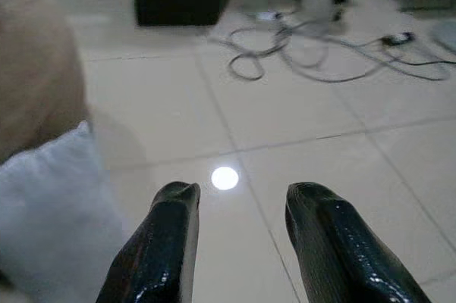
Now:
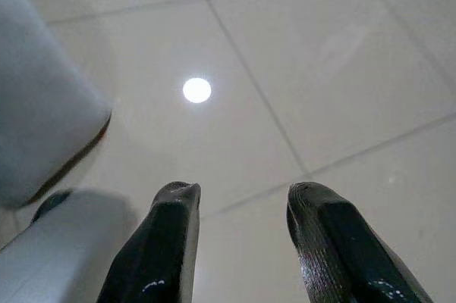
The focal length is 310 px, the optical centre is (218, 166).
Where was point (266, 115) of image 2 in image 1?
[279, 270]
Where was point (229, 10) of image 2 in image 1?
[255, 168]
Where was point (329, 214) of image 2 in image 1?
on the gripper
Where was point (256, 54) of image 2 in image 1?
[274, 209]
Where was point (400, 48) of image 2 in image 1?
[406, 209]
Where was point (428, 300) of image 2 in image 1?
on the gripper
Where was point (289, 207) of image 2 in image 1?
on the gripper
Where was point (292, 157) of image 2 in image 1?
out of view
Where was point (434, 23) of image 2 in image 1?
[438, 185]
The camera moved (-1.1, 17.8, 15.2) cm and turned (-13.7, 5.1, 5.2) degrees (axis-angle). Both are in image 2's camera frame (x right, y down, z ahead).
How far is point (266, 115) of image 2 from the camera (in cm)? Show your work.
In image 1: (279, 270)
Lens distortion: small
Corrected for the turn = (279, 270) rotated by (13.7, -5.1, -5.2) degrees = (254, 187)
Shift in y = 187 - 115 = 72 px
Pixels from centre = 187 - 166 = 21 px
Depth = (focal length * move down - pixels from centre * move ahead) / shift = (310 * 17.8 - 21 * 15.2) / 72 = (5518 - 319.2) / 72 = 5198.8 / 72 = 72.2 cm
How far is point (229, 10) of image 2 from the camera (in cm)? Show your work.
In image 1: (255, 168)
Lens distortion: small
Corrected for the turn = (255, 168) rotated by (13.7, -5.1, -5.2) degrees = (224, 91)
Shift in y = 91 - 10 = 81 px
Pixels from centre = 91 - 166 = -75 px
Depth = (focal length * move down - pixels from centre * move ahead) / shift = (310 * 17.8 - (-75) * 15.2) / 81 = (5518 - (-1140)) / 81 = 6658 / 81 = 82.2 cm
